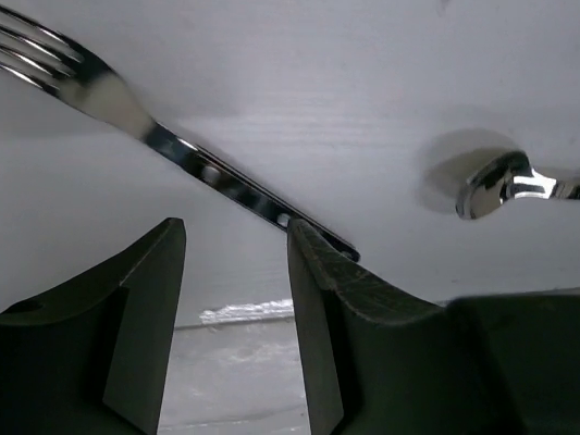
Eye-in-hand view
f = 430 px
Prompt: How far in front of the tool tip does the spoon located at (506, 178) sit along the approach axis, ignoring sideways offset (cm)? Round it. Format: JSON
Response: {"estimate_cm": 5}

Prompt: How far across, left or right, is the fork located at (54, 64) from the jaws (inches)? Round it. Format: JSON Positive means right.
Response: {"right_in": -3}

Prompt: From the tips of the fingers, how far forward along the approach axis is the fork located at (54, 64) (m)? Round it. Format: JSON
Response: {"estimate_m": 0.06}

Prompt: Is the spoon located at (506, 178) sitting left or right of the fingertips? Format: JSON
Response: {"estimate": "right"}

